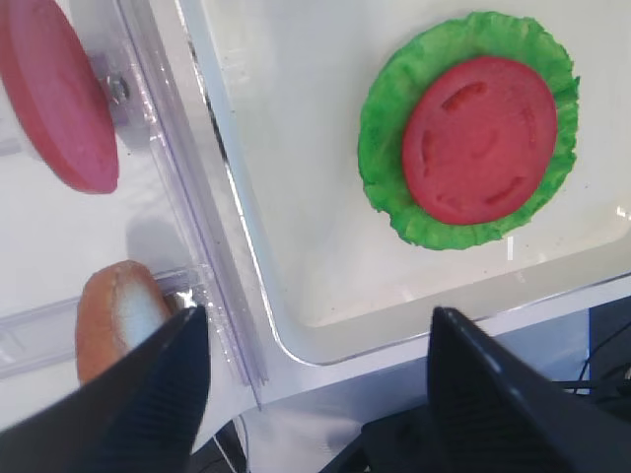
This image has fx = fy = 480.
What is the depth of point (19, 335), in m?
0.262
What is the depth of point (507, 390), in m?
0.079
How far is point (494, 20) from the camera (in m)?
0.232
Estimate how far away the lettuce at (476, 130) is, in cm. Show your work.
Actual size: about 11.5 cm
Opposite edges: (360, 128), (576, 133)
Size in the image = sqrt((576 - 360)^2 + (133 - 128)^2) = 216 px
Depth = focal length * actual size / size in the image = 480 * 11.5 / 216 = 25.6 cm
